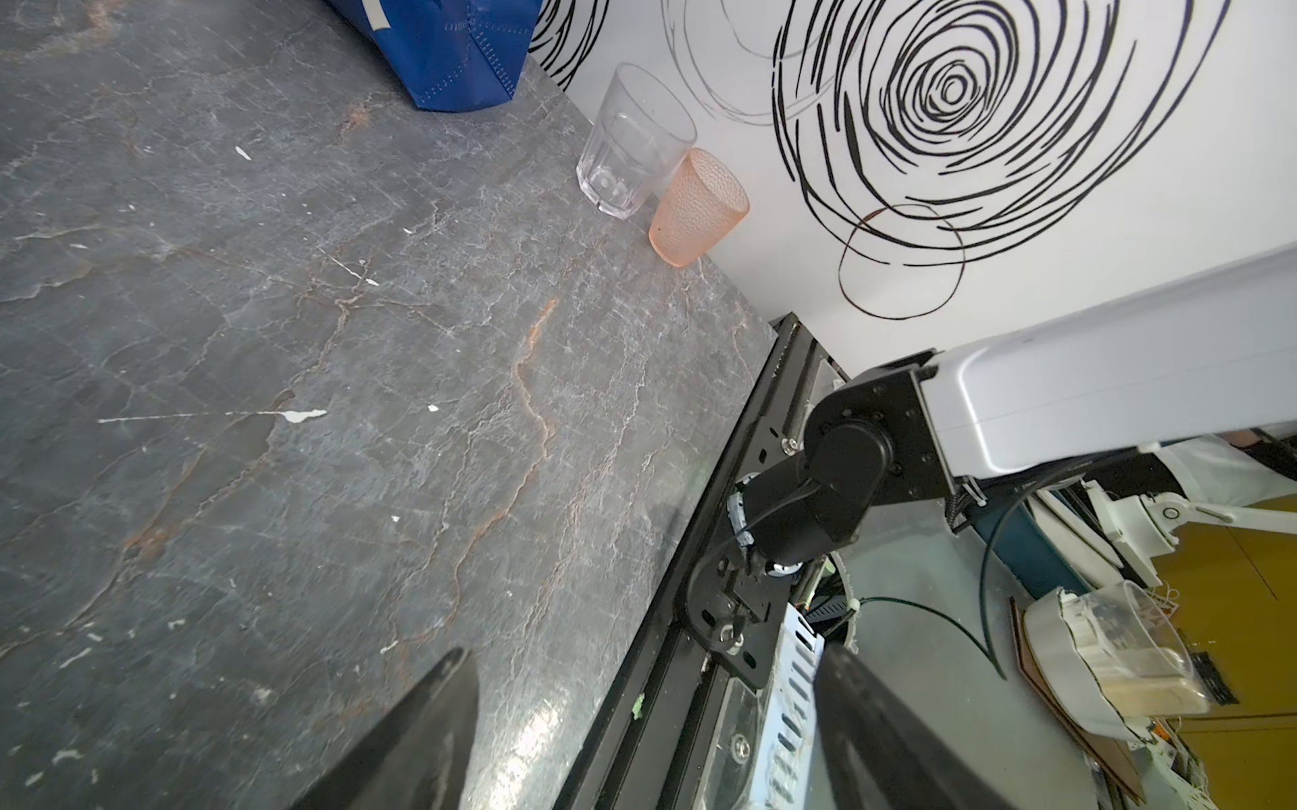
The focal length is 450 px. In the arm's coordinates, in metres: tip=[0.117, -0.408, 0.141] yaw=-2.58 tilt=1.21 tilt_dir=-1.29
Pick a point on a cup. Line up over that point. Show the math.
Cup: at (704, 206)
Spot straight below the gripper: (449, 717)
Offset right in the image ≈ 0.106 m
Offset up in the image ≈ 0.352 m
Image right, in the arm's axes = (cos(yaw), sin(yaw)) = (cos(-2.58), sin(-2.58)) = (-0.846, -0.533)
Image up, in the arm's axes = (-sin(yaw), cos(yaw)) = (0.533, -0.846)
Move = offset right · image right + offset up · image up = 0.106 · (-0.846, -0.533) + 0.352 · (0.533, -0.846) = (0.098, -0.354) m
New position = tip + move = (0.117, -0.408) + (0.098, -0.354) = (0.215, -0.762) m
Distance to move = √(0.098² + (-0.354)²) = 0.367 m
Lined up to begin with (within 0.02 m)? 0.367 ≥ 0.02, so no
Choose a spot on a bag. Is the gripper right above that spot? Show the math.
Bag: at (452, 46)
Spot straight below the gripper: (449, 717)
Offset right in the image ≈ -0.107 m
Offset up in the image ≈ 0.361 m
Image right, in the arm's axes = (cos(yaw), sin(yaw)) = (cos(-2.58), sin(-2.58)) = (-0.846, -0.533)
Image up, in the arm's axes = (-sin(yaw), cos(yaw)) = (0.533, -0.846)
Move = offset right · image right + offset up · image up = -0.107 · (-0.846, -0.533) + 0.361 · (0.533, -0.846) = (0.283, -0.248) m
New position = tip + move = (0.117, -0.408) + (0.283, -0.248) = (0.400, -0.656) m
Distance to move = √(0.283² + (-0.248)²) = 0.376 m
Lined up (within 0.02 m)? 0.376 ≥ 0.02, so no
